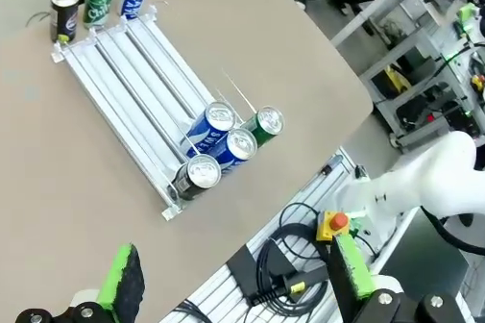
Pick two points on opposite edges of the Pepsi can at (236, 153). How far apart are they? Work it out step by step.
Actual size ≈ 4.6 cm
Edges: (225, 137), (243, 162)
Size in the image = sqrt((243 - 225)^2 + (162 - 137)^2) = 31 px
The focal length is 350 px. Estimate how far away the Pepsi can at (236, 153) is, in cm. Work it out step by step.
Depth = focal length * actual size / size in the image = 350 * 4.6 / 31 = 51.9 cm
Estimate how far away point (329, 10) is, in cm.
260.4
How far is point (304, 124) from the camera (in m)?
0.79
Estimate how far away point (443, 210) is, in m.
0.60
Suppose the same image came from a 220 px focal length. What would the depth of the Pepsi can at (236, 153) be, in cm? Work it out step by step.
Depth = focal length * actual size / size in the image = 220 * 4.6 / 31 = 32.6 cm
